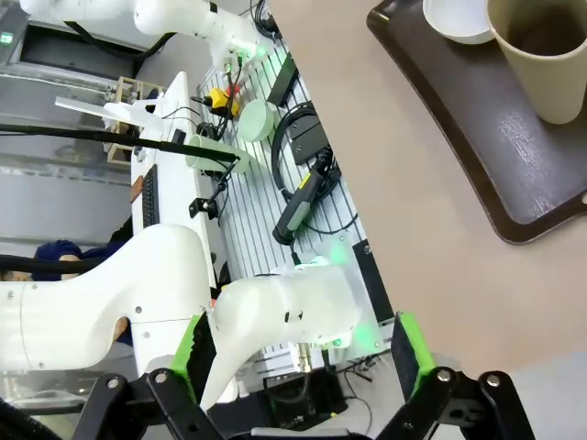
### What's the distance from my viewpoint to the spot at pixel (104,234)?
about 100.0 inches

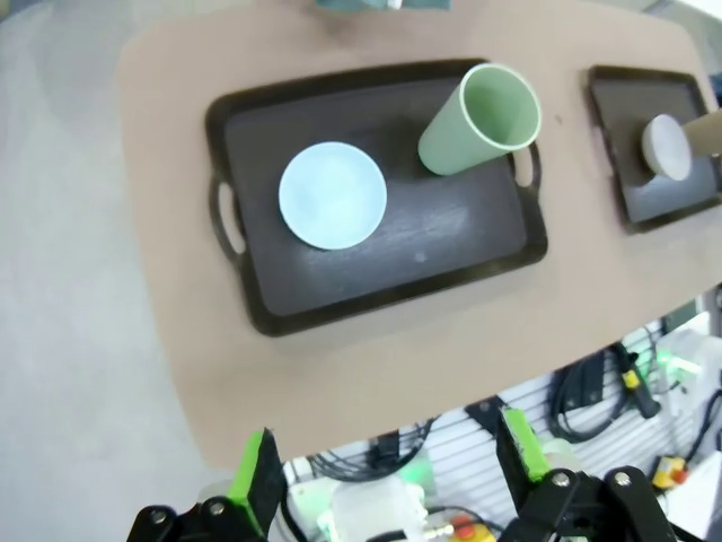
### What's the distance from my viewpoint to the spot at pixel (416,351)?
about 21.0 inches

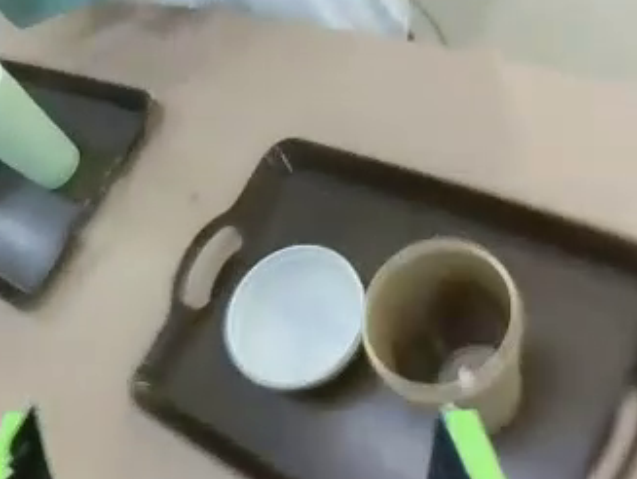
### What's the distance from my viewpoint to the spot at pixel (104,36)?
about 35.2 inches

